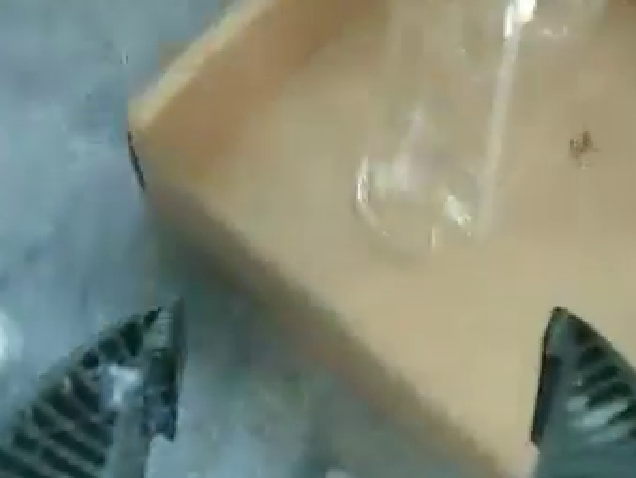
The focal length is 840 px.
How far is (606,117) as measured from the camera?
0.243 meters

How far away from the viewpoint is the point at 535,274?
0.737 ft

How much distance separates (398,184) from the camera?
0.232 meters

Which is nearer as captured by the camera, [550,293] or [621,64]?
[550,293]

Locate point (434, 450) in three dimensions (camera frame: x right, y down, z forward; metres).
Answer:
(0.027, 0.049, 0.205)

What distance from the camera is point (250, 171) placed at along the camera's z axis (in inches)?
9.13

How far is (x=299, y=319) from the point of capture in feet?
0.658

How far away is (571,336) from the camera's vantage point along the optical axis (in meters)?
0.116

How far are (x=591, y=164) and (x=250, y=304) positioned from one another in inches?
4.00

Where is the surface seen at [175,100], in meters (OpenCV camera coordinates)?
(-0.033, -0.032, 0.194)

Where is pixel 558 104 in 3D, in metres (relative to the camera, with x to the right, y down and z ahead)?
(0.068, -0.039, 0.244)

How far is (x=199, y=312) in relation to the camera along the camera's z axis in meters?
0.218

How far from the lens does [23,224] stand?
22.5cm

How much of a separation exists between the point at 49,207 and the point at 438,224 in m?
0.105

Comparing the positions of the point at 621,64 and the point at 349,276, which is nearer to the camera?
the point at 349,276

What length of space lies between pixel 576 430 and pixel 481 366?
0.378ft

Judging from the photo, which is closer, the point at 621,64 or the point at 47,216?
the point at 47,216

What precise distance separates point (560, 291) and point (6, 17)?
178mm

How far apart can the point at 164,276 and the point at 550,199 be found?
0.347ft

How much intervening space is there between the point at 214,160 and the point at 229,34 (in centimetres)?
4.2

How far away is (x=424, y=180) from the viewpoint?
0.233 meters
